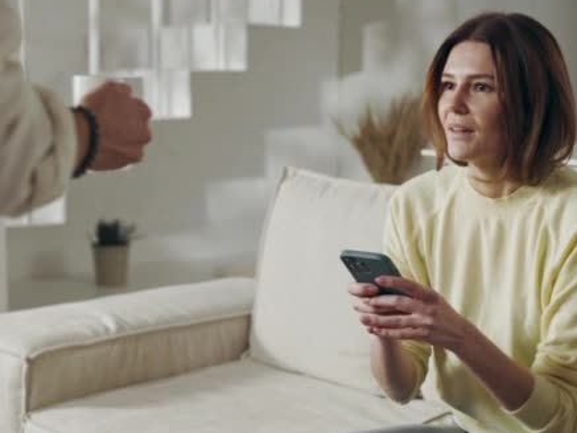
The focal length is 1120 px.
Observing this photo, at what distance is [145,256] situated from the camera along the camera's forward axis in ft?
16.5

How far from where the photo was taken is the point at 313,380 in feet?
8.16

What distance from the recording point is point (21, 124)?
3.39ft

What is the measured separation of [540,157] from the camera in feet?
5.56

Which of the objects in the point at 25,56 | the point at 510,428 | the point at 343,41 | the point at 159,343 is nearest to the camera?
the point at 510,428

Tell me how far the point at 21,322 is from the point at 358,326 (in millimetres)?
753

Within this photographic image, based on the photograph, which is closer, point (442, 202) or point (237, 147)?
point (442, 202)

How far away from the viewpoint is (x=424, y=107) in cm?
183

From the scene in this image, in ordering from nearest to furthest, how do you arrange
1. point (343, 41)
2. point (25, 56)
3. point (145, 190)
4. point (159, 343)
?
point (159, 343), point (25, 56), point (145, 190), point (343, 41)

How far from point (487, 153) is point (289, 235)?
0.93 metres

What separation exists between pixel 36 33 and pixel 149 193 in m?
1.22

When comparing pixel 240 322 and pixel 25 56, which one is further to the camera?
pixel 25 56

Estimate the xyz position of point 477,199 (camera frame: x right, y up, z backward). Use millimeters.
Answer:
(300, 26, -1778)

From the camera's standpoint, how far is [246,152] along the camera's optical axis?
5426 millimetres

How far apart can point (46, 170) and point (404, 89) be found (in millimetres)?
4671

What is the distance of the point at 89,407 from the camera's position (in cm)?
234

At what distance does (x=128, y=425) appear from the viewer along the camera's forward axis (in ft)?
7.23

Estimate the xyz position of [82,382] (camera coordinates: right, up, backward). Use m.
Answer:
(-0.44, -0.36, -2.42)

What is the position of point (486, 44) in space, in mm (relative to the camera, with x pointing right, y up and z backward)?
(302, 263, -1705)

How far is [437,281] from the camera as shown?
5.98 feet

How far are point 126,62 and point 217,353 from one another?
2.01 m

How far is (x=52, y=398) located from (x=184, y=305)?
408 mm

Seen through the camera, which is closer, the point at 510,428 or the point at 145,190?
the point at 510,428
